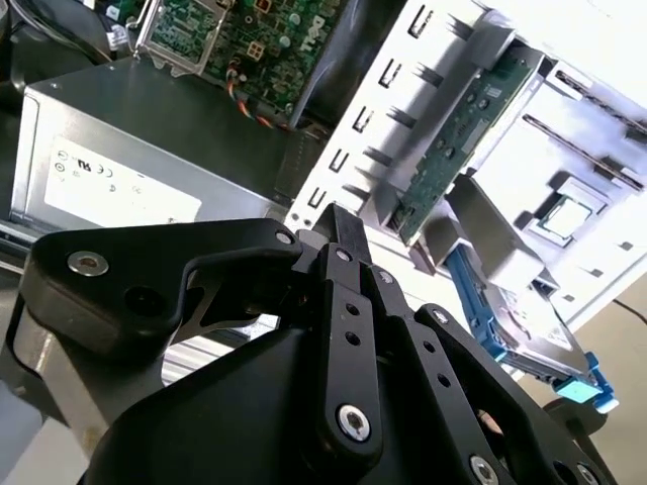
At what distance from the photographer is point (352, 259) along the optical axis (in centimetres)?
12.0

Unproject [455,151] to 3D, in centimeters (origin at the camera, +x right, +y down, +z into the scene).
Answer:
(9.9, -6.8, 29.7)

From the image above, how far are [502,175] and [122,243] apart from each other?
0.354 metres

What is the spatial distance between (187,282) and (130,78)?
225 mm

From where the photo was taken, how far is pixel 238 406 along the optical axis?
0.064m

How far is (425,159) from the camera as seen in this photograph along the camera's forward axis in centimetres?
33.6

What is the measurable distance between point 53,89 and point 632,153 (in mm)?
436

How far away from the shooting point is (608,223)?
39.7 centimetres

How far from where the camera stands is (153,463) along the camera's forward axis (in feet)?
0.165

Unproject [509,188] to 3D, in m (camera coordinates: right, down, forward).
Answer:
(0.173, -0.049, 0.369)

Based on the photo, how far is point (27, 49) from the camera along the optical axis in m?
0.312

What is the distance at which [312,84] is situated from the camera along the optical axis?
0.602ft

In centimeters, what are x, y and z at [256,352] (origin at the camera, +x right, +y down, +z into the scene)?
(-1.3, 2.1, 7.7)

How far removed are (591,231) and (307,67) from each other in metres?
0.318

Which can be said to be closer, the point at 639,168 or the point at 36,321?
the point at 36,321

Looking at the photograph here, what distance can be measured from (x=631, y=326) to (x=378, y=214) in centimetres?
170.8

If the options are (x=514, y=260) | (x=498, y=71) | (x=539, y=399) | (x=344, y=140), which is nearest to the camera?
(x=344, y=140)

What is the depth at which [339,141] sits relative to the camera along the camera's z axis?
18.3 cm

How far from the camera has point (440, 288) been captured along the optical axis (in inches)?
17.40

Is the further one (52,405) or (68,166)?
(68,166)

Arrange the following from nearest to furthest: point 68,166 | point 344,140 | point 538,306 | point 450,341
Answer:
point 450,341, point 344,140, point 68,166, point 538,306

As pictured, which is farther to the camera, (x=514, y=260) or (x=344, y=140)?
(x=514, y=260)

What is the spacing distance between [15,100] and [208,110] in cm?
18.8
